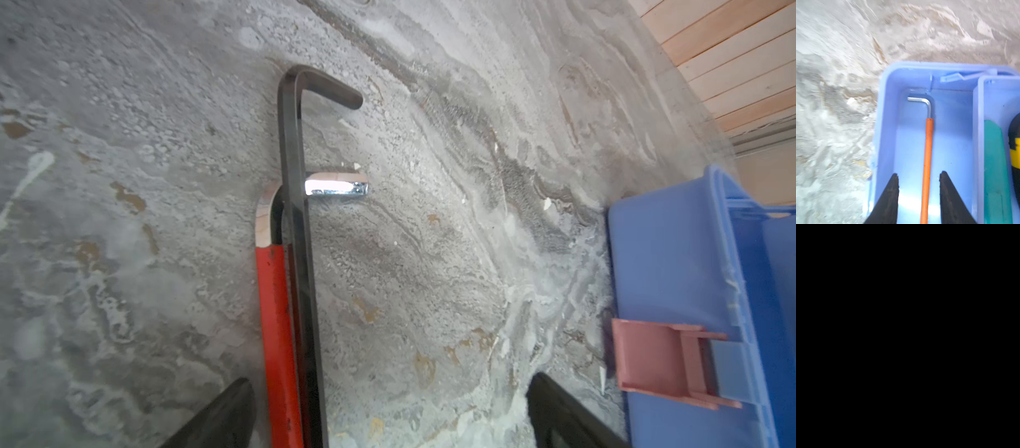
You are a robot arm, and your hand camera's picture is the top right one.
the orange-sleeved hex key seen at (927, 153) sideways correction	right: 0.018 meters
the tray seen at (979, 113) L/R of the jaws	right
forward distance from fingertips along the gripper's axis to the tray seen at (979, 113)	0.028 meters
